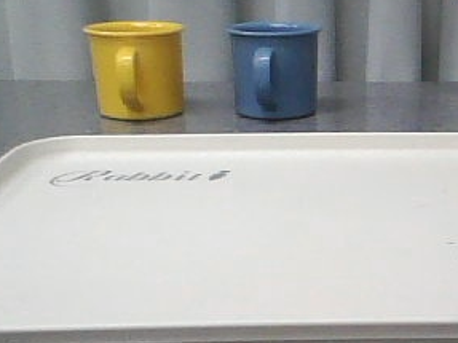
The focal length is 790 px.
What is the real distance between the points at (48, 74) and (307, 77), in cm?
30.9
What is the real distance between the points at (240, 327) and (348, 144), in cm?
26.7
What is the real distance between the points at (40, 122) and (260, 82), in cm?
31.6
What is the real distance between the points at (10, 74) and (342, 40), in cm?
35.4
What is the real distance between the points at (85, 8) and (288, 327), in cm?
61.6
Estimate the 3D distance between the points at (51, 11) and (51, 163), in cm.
33.0
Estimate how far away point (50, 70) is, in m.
0.77
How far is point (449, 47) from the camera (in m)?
0.79
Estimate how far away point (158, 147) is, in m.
0.50
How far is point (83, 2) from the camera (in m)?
0.76
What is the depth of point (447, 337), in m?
0.27
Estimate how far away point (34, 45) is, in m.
0.76
